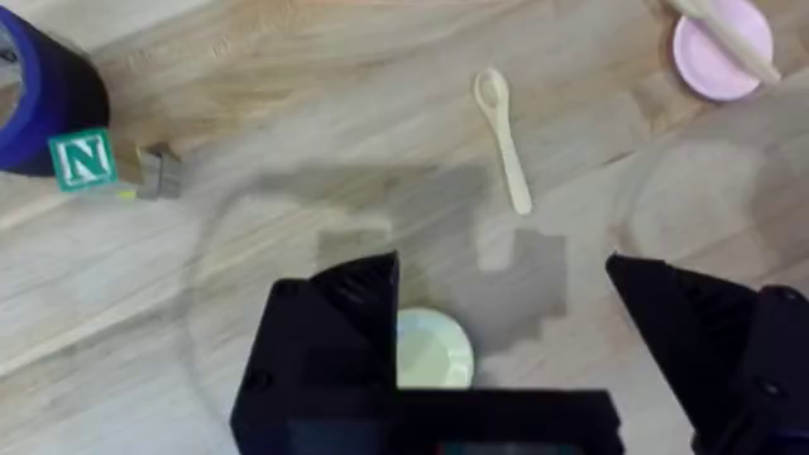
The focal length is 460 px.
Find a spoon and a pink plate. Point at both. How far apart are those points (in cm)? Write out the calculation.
Spoon: pixel (489, 89), depth ≈ 34.8 cm
Pink plate: pixel (714, 76), depth ≈ 35.9 cm
Difference in the image plane ≈ 17.8 cm
Depth difference = 35.9 - 34.8 = 1.1 cm
Distance = √(difference in the image plane² + depth difference²) = √(17.8² + 1.1²) = 17.8 cm
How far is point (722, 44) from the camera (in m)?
0.36
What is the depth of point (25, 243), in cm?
32.5
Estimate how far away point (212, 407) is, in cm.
33.1
